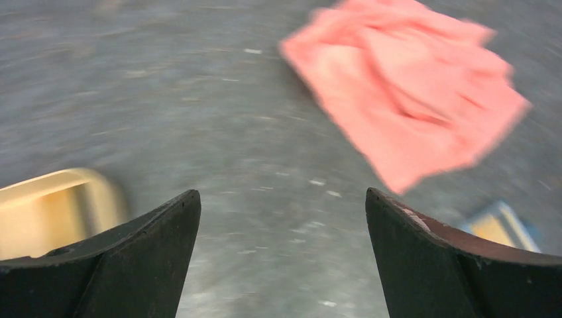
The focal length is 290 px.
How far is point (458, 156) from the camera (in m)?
0.389
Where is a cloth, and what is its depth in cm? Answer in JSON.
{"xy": [395, 65], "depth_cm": 35.9}
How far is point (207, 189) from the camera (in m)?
0.345
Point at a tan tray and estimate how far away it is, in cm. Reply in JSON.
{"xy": [61, 207], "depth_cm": 31.6}
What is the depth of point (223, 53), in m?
0.393
